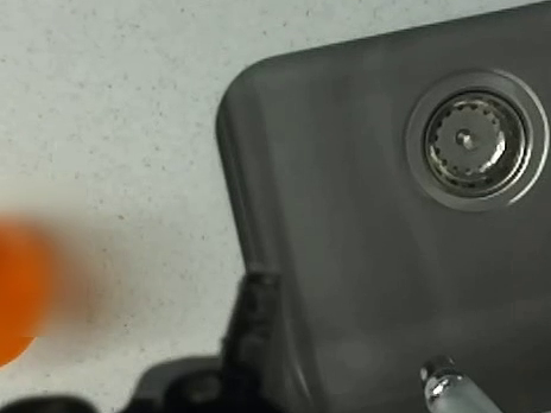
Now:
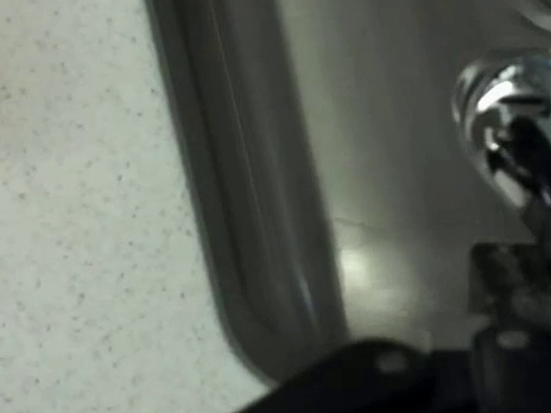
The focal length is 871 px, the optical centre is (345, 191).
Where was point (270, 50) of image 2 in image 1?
[276, 226]
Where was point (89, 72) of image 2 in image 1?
[209, 290]
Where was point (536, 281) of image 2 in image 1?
on the gripper
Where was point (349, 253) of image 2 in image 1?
[326, 349]
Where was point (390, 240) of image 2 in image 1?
[352, 336]
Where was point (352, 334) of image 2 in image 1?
[329, 401]
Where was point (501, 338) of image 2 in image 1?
on the gripper
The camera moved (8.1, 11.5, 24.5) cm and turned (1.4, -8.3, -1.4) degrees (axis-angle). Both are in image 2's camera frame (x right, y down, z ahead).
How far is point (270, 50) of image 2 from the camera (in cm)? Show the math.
Same point in image 1: (276, 226)
Lens distortion: small
Without the rotation = (276, 226) rotated by (-1.4, 8.3, 1.4) degrees = (401, 247)
Parallax in y = 247 - 50 = 197 px
Pixels from centre = 247 - 191 = 56 px
Depth = (focal length * move down - pixels from centre * move ahead) / parallax = (871 * 11.5 - 56 * 24.5) / 197 = (10016.5 - 1372) / 197 = 8644.5 / 197 = 43.9 cm
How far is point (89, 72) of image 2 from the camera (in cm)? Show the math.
Same point in image 1: (209, 290)
Lens distortion: small
Without the rotation = (209, 290) rotated by (-1.4, 8.3, 1.4) degrees = (333, 309)
Parallax in x = 333 - 89 = 244 px
Pixels from centre = 333 - 345 = -12 px
Depth = (focal length * move right - pixels from centre * move ahead) / parallax = (871 * 8.1 - (-12) * 24.5) / 244 = (7055.1 - (-294)) / 244 = 7349.1 / 244 = 30.1 cm
